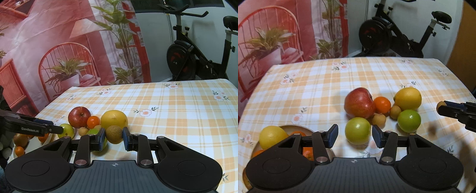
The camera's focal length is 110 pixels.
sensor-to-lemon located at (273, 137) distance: 5.6 inches
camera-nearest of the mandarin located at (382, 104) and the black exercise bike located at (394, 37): The mandarin
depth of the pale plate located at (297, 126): 7.3 inches
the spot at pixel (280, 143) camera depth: 2.8 inches
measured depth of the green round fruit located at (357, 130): 6.6 inches
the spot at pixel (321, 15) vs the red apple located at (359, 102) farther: The spot at pixel (321, 15)
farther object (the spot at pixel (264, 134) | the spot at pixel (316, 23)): The spot at pixel (316, 23)
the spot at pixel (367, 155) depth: 7.1 inches
